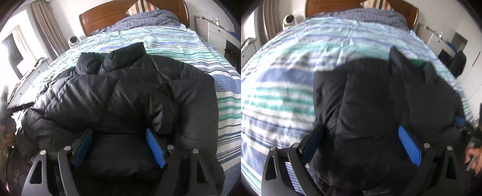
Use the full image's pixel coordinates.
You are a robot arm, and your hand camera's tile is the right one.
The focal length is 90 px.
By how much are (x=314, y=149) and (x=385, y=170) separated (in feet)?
0.288

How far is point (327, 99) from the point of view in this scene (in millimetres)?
135

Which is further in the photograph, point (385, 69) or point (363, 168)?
point (385, 69)

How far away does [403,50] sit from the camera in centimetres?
39.6

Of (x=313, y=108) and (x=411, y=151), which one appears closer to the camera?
(x=411, y=151)

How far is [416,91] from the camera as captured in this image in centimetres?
18.0

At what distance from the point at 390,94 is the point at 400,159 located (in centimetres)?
10.8

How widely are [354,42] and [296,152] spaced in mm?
400

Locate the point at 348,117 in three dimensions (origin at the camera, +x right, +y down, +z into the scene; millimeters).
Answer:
(-16, 25, 123)

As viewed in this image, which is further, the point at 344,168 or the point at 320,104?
the point at 320,104

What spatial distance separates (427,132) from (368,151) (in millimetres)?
112

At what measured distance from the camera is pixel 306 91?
0.157 meters

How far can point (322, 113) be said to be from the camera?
0.130m

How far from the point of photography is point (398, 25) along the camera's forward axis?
2.701 ft

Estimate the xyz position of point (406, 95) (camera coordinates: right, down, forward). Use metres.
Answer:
(0.090, -0.008, 0.169)

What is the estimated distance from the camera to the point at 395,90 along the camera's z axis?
0.552 feet

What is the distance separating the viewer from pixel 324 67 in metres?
0.201

